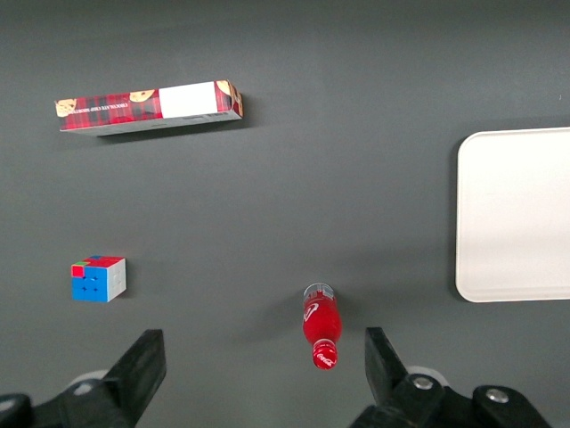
Query: Kindly provide the distance between the surface at (330, 392) and the surface at (427, 329). In centimetres, please. A rough figure will do.
Result: About 20 centimeters.
Query: Estimate the camera's range to the surface at (427, 329). In centimetres, please. A rough figure will do.
Result: About 56 centimeters.
Query: Checking: how far is the surface at (544, 209) from my camera right now? In centimetres, please. A rough figure will do.
Result: About 53 centimeters.
Query: Estimate the distance from the camera to the surface at (330, 392). In centimetres, please. A rough figure will do.
Result: About 59 centimeters.
Query: Less than 90 centimeters between the lens and the surface at (362, 80)?
Result: Yes.
Query: What is the distance between the camera and the surface at (492, 295)? In centimetres, please. A rough figure will do.
Result: About 55 centimeters.
Query: How far away does the surface at (300, 160) sit from the point where this was shot? In centimetres, please. A rough figure will do.
Result: About 53 centimeters.
